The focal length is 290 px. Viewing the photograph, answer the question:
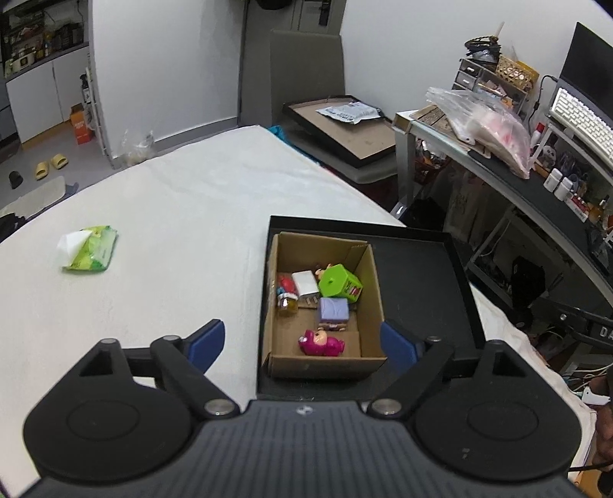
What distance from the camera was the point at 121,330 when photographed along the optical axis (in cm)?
38.7

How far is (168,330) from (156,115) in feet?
4.796

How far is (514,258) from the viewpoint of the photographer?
83.0 centimetres

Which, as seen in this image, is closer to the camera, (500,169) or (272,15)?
(500,169)

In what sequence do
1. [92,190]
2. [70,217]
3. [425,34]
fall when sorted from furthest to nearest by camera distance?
[425,34] > [92,190] > [70,217]

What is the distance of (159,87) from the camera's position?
1247mm

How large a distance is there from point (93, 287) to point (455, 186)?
3.304 ft

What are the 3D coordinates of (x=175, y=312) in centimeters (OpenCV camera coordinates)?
(-20.8, 9.2, 42.7)

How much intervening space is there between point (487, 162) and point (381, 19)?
2.619ft

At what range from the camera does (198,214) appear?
578mm

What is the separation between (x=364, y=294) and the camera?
43.9 centimetres

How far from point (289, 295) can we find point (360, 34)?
1.097m

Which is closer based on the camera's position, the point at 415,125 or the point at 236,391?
the point at 236,391

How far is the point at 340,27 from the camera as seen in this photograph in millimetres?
929

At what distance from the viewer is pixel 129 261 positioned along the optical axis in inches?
18.74

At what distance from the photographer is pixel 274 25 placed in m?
1.151

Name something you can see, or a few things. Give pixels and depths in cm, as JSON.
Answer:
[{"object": "framed board", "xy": [345, 130], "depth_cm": 91.7}, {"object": "green cube", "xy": [339, 285], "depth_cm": 42.2}, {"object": "white charger", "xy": [305, 282], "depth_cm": 46.7}, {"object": "open cardboard box", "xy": [372, 276], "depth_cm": 41.8}, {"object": "green wipes pack", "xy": [90, 253], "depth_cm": 42.7}, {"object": "red toy", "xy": [286, 283], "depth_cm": 45.0}]

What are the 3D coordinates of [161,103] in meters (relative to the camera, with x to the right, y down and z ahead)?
(-0.810, -0.871, 1.318)
